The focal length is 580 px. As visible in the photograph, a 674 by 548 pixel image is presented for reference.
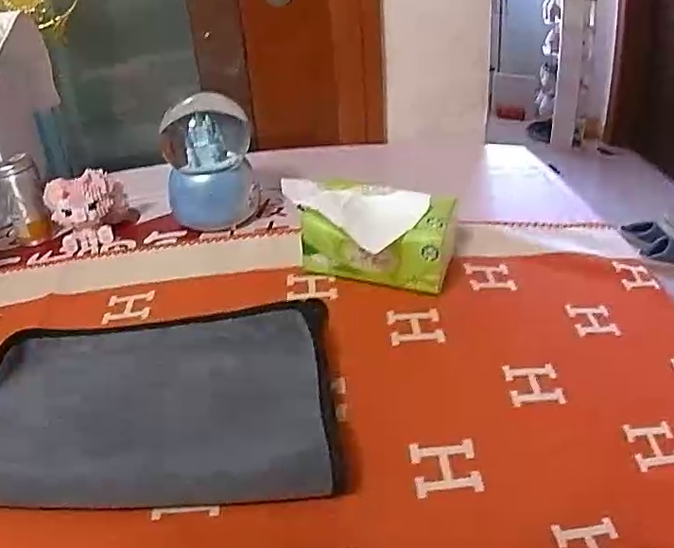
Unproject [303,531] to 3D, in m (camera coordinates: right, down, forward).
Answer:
(-0.018, 0.156, 0.328)

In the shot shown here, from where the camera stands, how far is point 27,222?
2.106ft

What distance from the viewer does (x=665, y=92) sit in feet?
8.945

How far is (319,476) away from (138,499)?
4.72 inches

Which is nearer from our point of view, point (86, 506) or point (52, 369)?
point (86, 506)

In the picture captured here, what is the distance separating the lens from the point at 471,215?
0.670m

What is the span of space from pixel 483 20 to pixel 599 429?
24.62 inches

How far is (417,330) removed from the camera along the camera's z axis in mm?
489

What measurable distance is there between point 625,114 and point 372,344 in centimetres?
321.3

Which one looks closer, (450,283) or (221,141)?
(450,283)

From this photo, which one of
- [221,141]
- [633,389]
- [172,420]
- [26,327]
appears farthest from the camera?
[221,141]

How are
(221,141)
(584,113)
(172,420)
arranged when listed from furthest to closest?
(584,113)
(221,141)
(172,420)

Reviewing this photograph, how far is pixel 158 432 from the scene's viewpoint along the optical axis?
384 millimetres

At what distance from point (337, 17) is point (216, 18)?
0.168 m

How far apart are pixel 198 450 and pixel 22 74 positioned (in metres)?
0.624

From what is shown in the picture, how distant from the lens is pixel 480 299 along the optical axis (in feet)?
1.736

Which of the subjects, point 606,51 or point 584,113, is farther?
point 584,113

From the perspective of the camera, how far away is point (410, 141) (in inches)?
34.54

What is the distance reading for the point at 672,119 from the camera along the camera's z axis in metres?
2.699

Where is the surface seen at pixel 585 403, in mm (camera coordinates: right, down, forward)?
(198, 90, 419)

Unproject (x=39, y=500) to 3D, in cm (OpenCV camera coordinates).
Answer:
(-20.0, 14.4, 32.8)

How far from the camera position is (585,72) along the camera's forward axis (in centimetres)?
288.9

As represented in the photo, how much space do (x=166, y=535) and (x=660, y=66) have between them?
3376 mm
